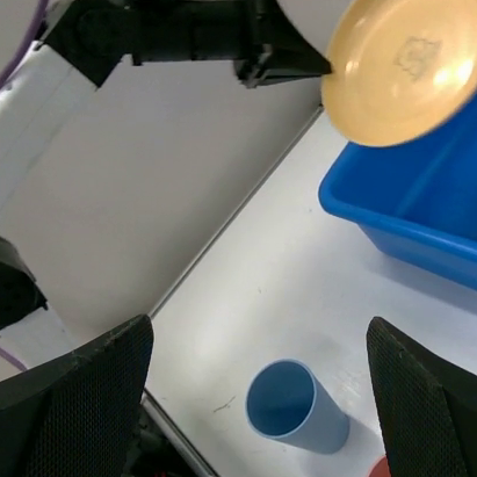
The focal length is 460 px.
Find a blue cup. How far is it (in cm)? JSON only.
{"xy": [290, 409], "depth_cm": 54.9}
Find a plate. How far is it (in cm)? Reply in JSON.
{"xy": [411, 55], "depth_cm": 44.9}
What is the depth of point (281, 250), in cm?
79.0
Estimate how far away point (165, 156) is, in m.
0.831
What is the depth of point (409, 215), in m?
0.686
